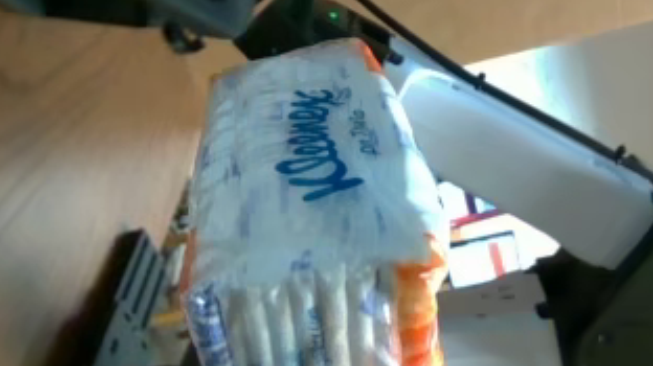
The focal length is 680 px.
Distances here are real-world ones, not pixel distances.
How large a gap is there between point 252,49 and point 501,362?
0.24 metres

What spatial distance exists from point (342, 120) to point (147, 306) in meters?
0.59

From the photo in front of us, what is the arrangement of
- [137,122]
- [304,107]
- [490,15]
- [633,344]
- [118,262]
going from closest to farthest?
[304,107] → [633,344] → [118,262] → [137,122] → [490,15]

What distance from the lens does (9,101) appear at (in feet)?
1.75

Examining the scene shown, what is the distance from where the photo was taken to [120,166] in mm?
693

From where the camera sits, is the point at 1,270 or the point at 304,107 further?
the point at 1,270

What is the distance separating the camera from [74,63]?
64.5cm

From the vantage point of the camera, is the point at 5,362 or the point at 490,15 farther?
the point at 490,15

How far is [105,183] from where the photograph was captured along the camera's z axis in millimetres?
657

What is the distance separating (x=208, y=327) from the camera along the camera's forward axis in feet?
0.21

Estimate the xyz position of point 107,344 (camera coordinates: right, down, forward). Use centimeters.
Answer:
(-17.8, 13.1, 55.6)

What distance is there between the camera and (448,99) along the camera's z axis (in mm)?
376

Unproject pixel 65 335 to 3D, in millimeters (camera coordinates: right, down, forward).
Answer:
(-209, 122, 545)

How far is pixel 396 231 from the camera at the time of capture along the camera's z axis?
2.57 inches

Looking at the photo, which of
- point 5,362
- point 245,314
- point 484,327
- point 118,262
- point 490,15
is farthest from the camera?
point 490,15

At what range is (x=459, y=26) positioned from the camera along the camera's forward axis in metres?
0.90

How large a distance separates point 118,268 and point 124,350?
90mm

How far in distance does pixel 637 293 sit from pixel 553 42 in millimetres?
589

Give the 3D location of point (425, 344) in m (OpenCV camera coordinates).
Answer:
(0.010, 0.016, 0.068)

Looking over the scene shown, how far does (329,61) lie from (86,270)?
1.789ft

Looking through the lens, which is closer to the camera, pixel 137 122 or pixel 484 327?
pixel 484 327

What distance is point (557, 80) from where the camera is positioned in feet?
12.08

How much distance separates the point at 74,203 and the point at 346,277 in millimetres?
578
